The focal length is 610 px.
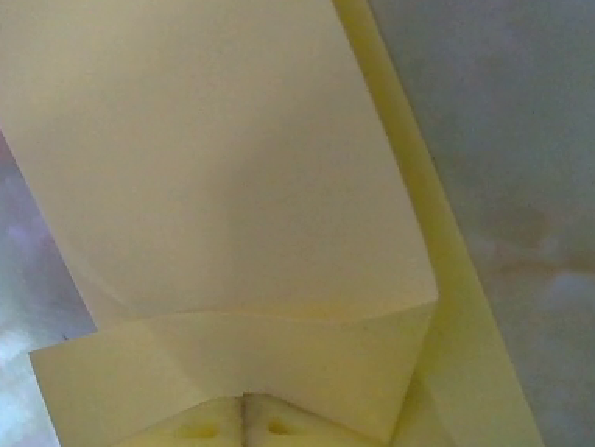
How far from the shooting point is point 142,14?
0.07 meters

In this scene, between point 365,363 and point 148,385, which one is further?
point 148,385

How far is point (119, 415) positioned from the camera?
0.435 feet

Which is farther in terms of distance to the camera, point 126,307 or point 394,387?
point 126,307

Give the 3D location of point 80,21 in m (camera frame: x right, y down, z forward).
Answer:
(-0.032, -0.030, 0.085)

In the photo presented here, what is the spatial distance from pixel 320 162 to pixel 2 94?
0.08 metres

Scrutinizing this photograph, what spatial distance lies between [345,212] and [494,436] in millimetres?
27

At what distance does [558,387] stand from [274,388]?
0.139ft

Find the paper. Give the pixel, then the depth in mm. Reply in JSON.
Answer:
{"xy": [153, 95], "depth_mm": 80}

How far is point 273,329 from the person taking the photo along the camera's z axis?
8.2 centimetres

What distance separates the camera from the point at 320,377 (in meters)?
0.08

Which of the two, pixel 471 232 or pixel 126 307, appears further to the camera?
pixel 126 307

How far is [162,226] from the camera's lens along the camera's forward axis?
0.09 meters

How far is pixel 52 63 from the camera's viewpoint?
0.315 feet

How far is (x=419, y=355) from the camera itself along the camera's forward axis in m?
0.07

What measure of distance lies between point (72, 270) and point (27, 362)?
9.9 cm

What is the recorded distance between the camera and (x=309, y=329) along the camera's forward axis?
0.08 m

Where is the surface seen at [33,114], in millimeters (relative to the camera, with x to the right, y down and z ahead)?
(-49, -20, 108)
